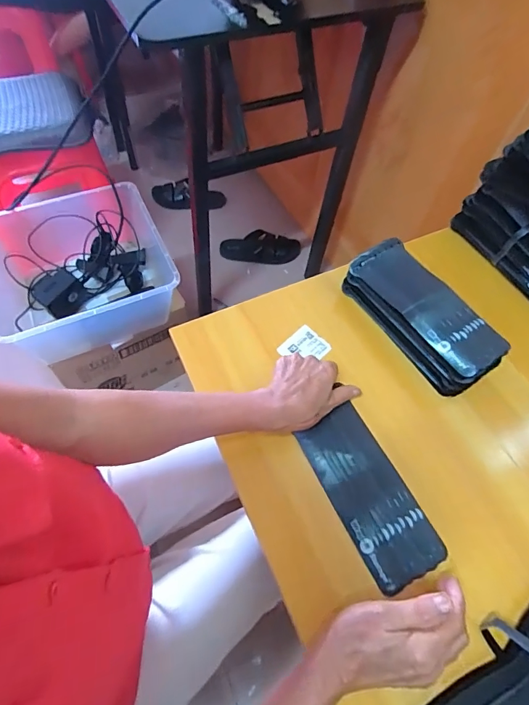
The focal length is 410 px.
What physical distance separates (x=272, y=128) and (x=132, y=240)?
405 mm

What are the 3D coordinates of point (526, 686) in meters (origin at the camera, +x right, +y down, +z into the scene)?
(0.213, 0.265, 0.398)

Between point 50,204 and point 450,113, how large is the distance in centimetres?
79.3

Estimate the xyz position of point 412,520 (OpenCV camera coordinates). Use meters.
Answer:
(0.150, 0.163, 0.462)

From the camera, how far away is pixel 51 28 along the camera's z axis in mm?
1276

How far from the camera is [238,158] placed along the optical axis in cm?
74.7

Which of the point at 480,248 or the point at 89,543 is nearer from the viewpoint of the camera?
the point at 89,543

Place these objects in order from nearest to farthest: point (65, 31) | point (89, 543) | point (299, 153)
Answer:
1. point (89, 543)
2. point (299, 153)
3. point (65, 31)

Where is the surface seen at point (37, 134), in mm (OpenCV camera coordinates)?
(-488, -473, 775)

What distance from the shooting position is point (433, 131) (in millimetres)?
769

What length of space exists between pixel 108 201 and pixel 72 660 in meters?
0.726

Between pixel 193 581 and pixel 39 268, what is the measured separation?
67.5cm

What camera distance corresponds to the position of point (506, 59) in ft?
2.008

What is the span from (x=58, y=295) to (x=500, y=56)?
2.836 ft

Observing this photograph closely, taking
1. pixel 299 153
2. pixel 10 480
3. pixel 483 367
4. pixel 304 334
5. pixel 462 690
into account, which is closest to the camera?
pixel 10 480

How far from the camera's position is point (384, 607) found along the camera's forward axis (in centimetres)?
37.6

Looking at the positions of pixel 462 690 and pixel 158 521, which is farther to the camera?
pixel 158 521

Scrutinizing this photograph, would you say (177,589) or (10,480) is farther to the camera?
(177,589)

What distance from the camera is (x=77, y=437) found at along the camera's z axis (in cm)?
33.6

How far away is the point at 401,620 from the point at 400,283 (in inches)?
13.78

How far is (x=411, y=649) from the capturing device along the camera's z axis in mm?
360

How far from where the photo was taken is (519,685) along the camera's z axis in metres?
0.398

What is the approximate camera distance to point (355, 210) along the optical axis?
38.89 inches
